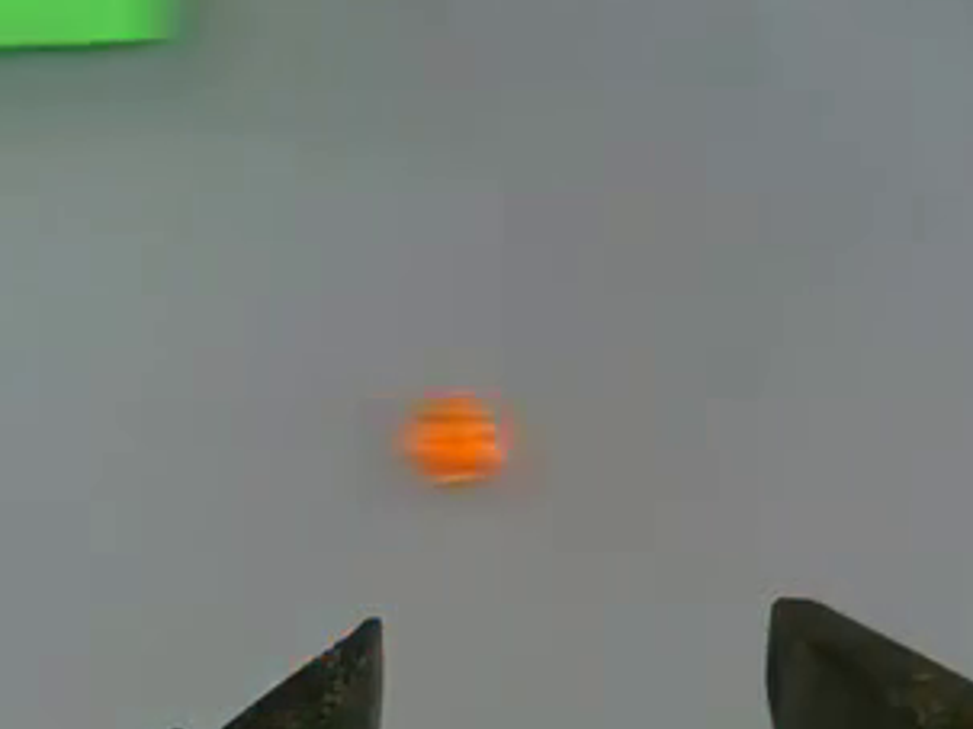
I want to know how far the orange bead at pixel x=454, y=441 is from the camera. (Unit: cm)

Roughly 27.8 centimeters.

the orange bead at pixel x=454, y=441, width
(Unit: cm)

Roughly 2.8 centimeters.

